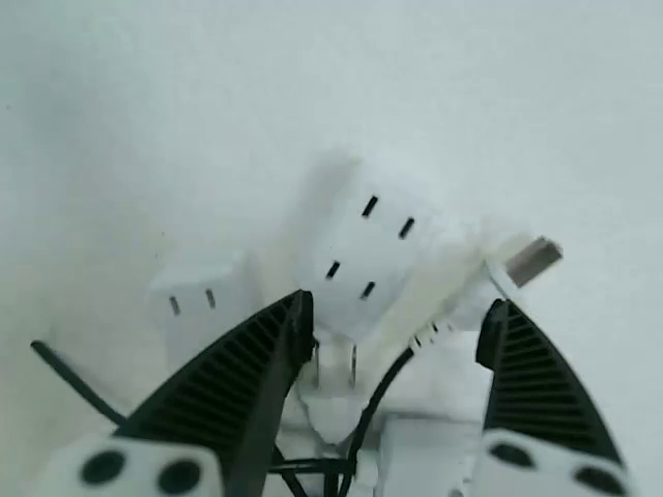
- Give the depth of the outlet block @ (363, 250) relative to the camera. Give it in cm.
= 15.3
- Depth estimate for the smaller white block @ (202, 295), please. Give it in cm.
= 16.6
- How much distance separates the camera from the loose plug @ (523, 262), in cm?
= 15.4
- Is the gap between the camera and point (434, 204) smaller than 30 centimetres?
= yes
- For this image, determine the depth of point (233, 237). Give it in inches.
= 6.7
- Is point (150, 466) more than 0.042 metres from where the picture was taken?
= yes
